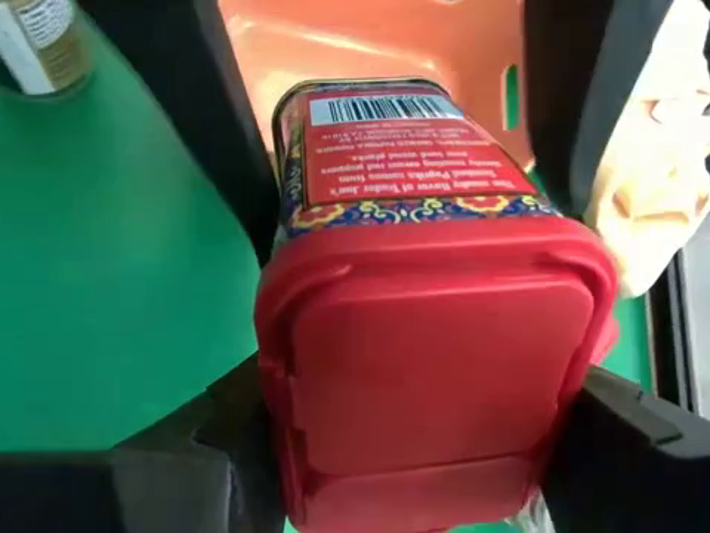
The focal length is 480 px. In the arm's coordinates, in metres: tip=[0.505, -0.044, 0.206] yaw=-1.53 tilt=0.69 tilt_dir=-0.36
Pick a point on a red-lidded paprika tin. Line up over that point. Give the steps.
Red-lidded paprika tin: at (400, 222)
Going straight down, the gripper lands at: (410, 350)
Gap right in the picture ≈ -0.023 m
Gap up in the picture ≈ 0.010 m
Picture right, in the arm's axes = (cos(yaw), sin(yaw)) = (cos(-1.53), sin(-1.53)) = (0.041, -0.999)
Picture up, in the arm's axes = (-sin(yaw), cos(yaw)) = (0.999, 0.041)
Move = gap right × picture right + gap up × picture up = -0.023 × (0.041, -0.999) + 0.010 × (0.999, 0.041) = (0.009, 0.023) m
New position = tip + move = (0.505, -0.044) + (0.009, 0.023) = (0.514, -0.021) m
Distance to move = √(0.009² + 0.023²) = 0.025 m
Lined up before moving (within 0.02 m)? 0.025 ≥ 0.02, so no
